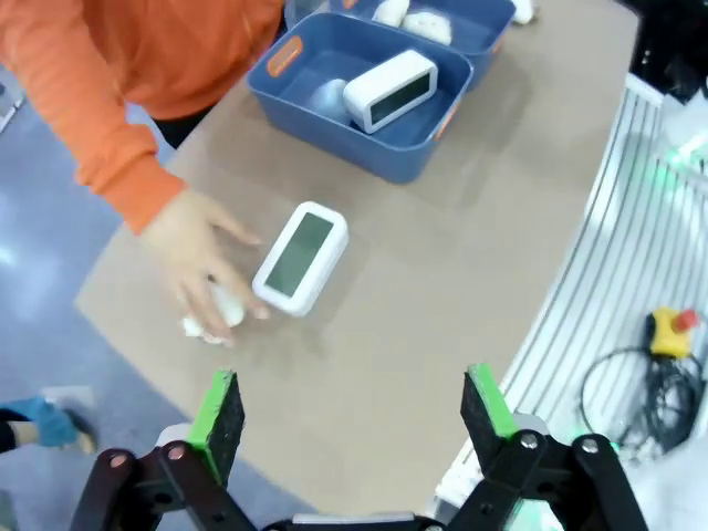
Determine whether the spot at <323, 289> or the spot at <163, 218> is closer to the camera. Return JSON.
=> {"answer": "spot at <163, 218>"}
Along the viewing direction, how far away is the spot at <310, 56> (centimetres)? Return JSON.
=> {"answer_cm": 59.9}
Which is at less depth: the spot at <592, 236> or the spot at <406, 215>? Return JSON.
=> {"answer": "spot at <406, 215>"}
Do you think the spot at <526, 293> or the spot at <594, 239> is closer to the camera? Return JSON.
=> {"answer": "spot at <526, 293>"}
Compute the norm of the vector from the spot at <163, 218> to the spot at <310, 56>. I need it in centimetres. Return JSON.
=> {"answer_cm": 38.6}
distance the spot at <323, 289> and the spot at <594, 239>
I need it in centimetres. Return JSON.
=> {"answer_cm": 51.5}
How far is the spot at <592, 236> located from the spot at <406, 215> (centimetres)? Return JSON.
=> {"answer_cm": 39.5}
